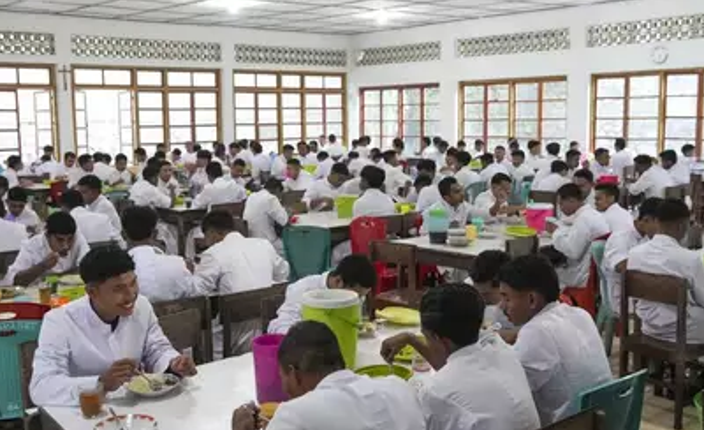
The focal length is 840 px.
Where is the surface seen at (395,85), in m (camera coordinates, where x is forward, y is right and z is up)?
(15.88, 0.79, 2.40)

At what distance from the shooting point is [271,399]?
2577 millimetres

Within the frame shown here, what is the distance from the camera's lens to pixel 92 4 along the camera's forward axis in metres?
11.4

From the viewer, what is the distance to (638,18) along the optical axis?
12645 mm

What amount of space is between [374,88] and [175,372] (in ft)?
45.4

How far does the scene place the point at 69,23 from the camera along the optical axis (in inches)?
496

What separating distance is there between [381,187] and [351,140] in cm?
936

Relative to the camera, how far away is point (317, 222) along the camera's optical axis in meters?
7.31

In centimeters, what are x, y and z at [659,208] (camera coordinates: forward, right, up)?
(472, 167, 3)

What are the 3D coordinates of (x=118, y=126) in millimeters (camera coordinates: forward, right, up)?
(13737, -3873, 1479)

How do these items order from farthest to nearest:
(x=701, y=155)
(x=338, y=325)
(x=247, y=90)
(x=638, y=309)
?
(x=247, y=90), (x=701, y=155), (x=638, y=309), (x=338, y=325)

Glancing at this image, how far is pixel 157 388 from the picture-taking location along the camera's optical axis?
108 inches

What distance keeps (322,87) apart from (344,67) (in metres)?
0.58

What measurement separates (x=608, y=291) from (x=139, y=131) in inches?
403

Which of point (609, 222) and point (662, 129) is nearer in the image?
point (609, 222)

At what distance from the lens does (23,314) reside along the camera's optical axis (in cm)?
342

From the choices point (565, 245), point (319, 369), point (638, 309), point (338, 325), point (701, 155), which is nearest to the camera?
point (319, 369)

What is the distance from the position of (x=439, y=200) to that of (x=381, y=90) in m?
9.14

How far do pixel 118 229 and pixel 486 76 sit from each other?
8.97m

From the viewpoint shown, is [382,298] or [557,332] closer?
[557,332]

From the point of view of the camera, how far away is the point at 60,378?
2712 mm

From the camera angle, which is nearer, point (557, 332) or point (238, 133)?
point (557, 332)

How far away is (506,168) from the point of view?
428 inches
